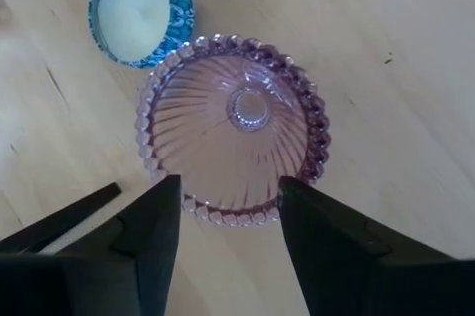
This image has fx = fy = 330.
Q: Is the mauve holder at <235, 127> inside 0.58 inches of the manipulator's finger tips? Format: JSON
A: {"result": false}
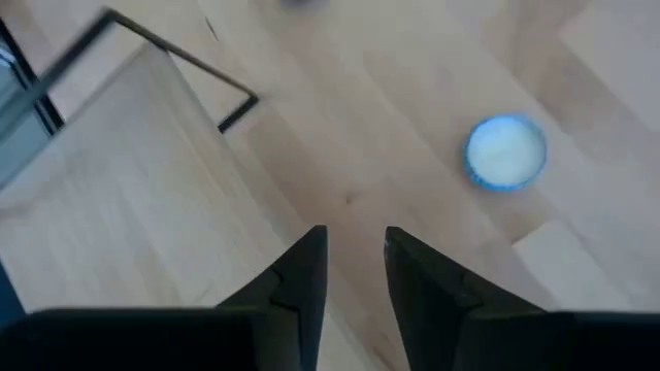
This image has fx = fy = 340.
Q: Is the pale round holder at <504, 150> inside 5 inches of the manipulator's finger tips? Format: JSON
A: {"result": false}
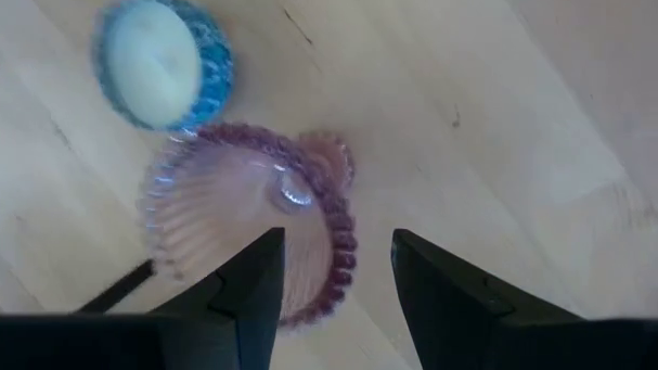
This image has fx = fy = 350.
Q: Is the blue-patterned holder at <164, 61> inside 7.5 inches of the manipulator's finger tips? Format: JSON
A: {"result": true}
